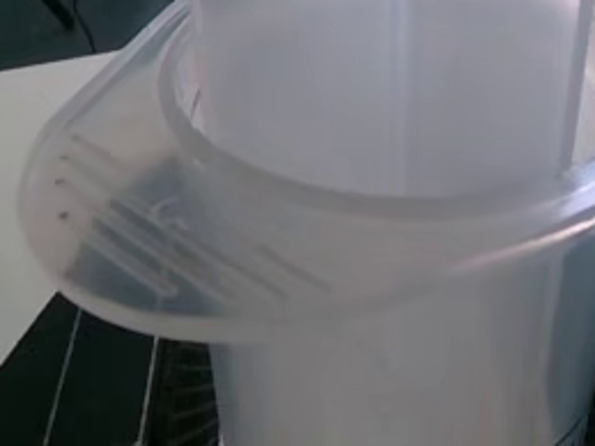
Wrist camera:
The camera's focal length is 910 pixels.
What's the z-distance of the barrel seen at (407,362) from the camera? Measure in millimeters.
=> 66 millimeters
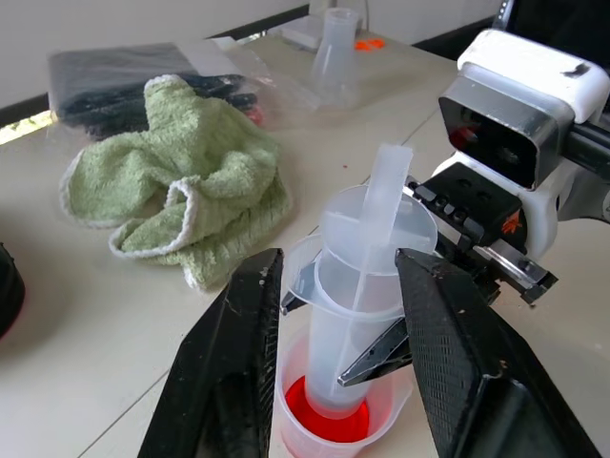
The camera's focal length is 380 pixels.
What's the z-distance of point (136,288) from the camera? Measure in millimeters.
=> 347 millimeters
